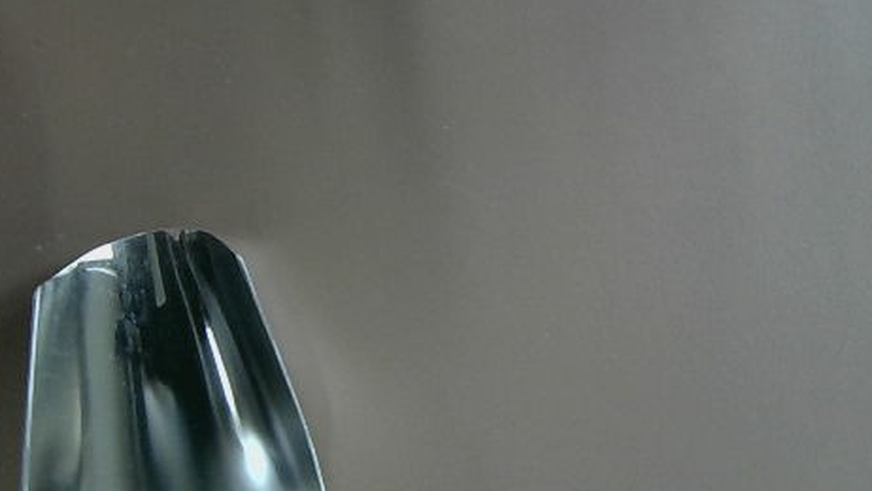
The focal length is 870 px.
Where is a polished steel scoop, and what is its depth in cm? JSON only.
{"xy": [172, 450], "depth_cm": 28.9}
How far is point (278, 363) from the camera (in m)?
0.295
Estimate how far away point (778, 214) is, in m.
0.328
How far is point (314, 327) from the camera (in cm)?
31.9
